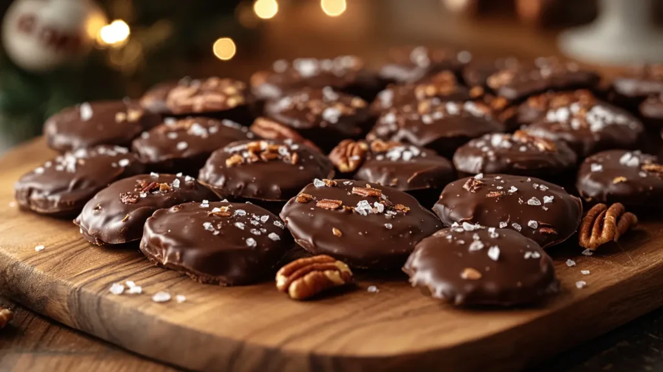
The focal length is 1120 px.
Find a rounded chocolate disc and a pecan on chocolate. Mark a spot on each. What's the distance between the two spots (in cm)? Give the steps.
Rounded chocolate disc: at (359, 222), depth ≈ 43.5 cm
Pecan on chocolate: at (312, 276), depth ≈ 41.1 cm
Gap in the image plane ≈ 2.6 cm
Depth gap = 43.5 - 41.1 = 2.4 cm
Distance = sqrt(gap in the image plane^2 + depth gap^2) = sqrt(2.6^2 + 2.4^2) = 3.5 cm
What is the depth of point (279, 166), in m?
0.488
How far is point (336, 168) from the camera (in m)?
0.520
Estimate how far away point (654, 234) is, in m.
0.468
